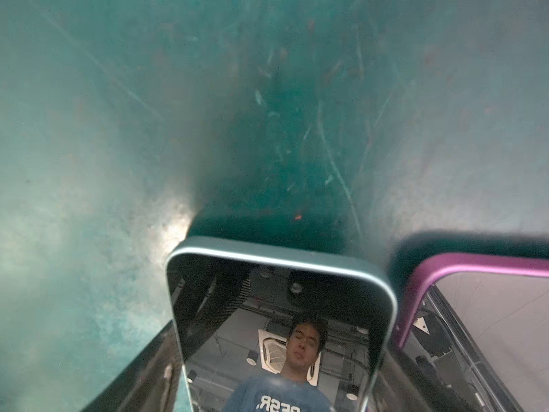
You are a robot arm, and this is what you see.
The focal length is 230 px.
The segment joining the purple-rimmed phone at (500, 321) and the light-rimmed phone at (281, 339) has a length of 7.9 centimetres.
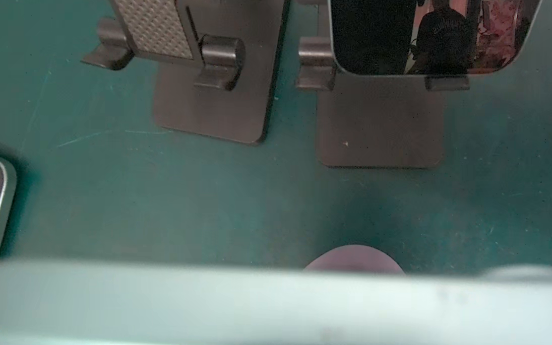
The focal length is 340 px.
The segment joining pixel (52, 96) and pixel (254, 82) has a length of 13.9 centimetres.
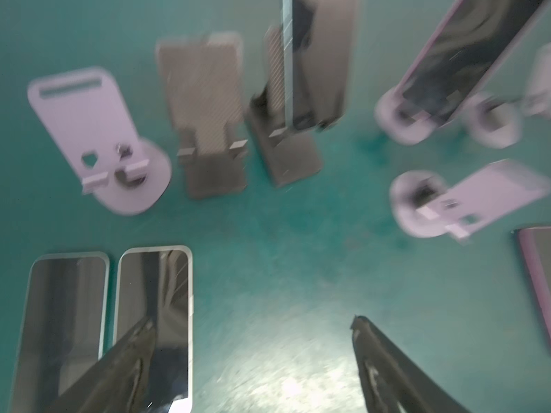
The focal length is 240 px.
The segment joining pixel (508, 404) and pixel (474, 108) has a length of 36.6 centimetres.
